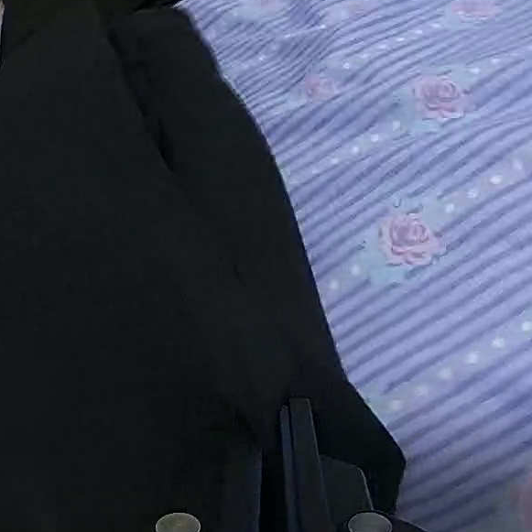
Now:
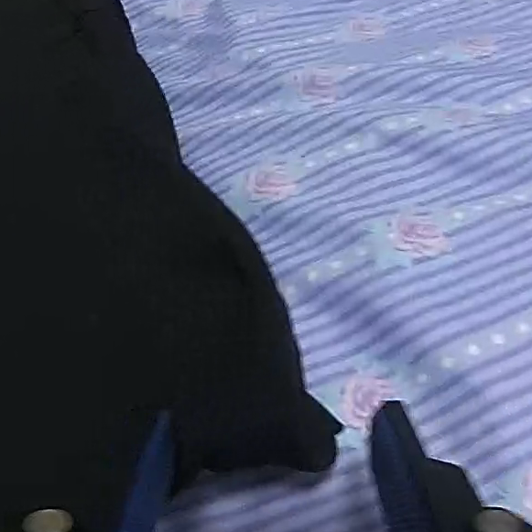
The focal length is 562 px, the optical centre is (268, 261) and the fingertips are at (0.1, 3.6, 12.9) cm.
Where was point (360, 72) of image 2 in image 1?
[488, 75]
